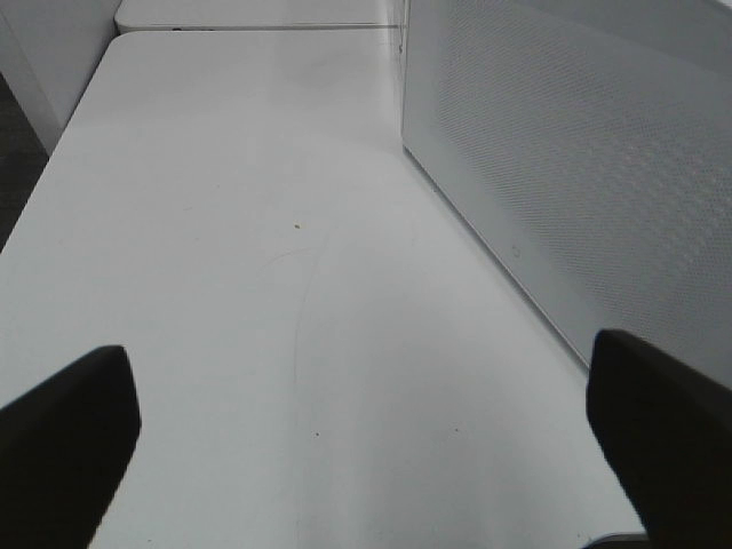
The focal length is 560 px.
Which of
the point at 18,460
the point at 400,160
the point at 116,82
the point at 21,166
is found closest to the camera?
the point at 18,460

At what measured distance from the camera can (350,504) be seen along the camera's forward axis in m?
0.336

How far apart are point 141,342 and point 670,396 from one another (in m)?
0.385

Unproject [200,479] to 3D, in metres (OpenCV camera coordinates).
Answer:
(-0.100, 0.141, 0.348)

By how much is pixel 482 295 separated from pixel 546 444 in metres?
0.117

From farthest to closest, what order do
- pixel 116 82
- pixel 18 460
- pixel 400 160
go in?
pixel 116 82
pixel 400 160
pixel 18 460

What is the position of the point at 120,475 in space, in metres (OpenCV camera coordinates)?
(-0.049, 0.045, 0.115)

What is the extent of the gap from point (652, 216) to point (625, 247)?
30 millimetres

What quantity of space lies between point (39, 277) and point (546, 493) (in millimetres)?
403

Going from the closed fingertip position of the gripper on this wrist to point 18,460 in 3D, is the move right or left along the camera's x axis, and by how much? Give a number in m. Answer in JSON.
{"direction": "left", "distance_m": 0.050}

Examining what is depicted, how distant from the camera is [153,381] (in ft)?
1.286

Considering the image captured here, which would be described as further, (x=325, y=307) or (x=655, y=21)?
(x=325, y=307)

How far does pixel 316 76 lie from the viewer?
63.0 cm

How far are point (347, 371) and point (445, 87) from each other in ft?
0.745

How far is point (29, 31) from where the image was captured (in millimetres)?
523

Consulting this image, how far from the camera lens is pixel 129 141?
563 mm

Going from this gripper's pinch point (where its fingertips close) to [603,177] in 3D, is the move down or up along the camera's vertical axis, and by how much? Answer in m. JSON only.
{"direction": "up", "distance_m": 0.071}

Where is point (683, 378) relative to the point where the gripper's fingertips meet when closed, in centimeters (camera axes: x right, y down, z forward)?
(5.4, -1.0, -2.4)

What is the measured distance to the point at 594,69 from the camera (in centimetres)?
29.3

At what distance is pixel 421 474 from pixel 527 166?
8.13 inches

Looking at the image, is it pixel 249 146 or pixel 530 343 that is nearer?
pixel 530 343

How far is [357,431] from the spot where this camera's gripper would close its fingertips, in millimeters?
259

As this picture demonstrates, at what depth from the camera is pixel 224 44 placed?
2.225 feet

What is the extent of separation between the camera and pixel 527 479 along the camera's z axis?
13.53 inches

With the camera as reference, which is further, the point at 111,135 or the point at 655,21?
the point at 111,135

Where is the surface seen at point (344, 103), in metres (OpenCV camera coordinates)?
(-0.020, -0.154, 0.596)

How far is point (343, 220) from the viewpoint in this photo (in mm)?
487
